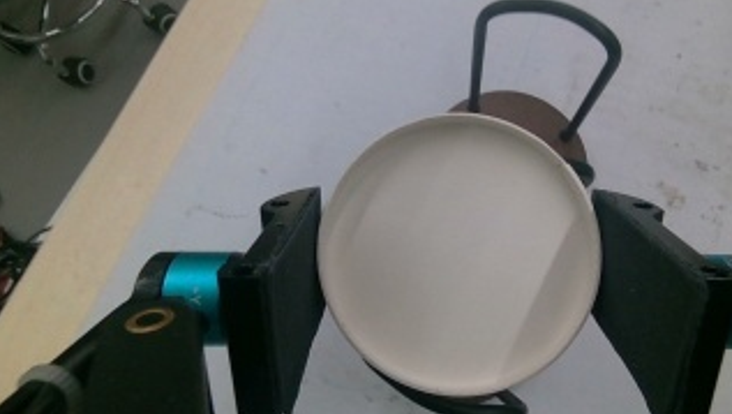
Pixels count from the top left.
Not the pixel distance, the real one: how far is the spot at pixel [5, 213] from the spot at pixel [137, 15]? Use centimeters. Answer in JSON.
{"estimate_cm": 52.0}

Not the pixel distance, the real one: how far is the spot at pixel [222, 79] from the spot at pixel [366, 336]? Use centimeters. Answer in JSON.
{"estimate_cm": 33.3}

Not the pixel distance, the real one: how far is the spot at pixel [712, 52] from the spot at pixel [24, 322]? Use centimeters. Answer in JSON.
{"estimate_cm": 52.3}

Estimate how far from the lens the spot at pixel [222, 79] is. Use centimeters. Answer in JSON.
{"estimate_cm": 38.2}

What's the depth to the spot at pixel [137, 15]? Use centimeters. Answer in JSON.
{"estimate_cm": 120.7}

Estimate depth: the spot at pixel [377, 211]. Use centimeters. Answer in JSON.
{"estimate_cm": 8.8}

